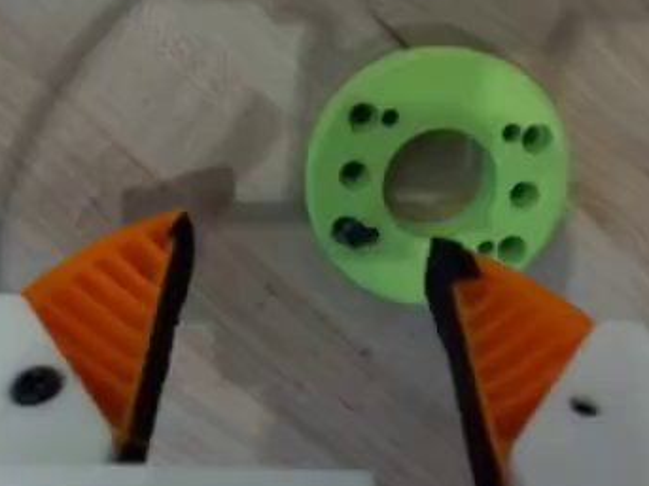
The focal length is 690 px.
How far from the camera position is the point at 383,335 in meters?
0.268

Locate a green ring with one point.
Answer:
(434,180)

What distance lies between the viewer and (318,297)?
0.261 m

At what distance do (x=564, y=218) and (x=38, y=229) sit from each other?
0.191 m

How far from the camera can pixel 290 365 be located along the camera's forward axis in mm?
270

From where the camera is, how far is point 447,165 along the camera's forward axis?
244mm

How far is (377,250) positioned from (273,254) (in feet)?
0.134

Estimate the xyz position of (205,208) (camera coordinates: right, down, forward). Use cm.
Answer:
(-4.3, -1.2, 24.8)

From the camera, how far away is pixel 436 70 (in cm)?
21.8

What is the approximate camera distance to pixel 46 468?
11.9 cm

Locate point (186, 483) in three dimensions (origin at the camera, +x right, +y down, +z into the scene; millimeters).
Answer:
(-23, 39, 114)

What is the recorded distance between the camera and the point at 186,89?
0.234 metres

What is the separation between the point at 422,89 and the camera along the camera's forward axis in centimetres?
21.9

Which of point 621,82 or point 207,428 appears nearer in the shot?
point 621,82

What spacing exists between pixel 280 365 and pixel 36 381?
135mm

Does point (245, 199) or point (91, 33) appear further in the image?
point (245, 199)

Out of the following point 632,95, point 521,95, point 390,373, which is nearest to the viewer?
point 521,95

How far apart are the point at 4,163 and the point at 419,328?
0.163 metres
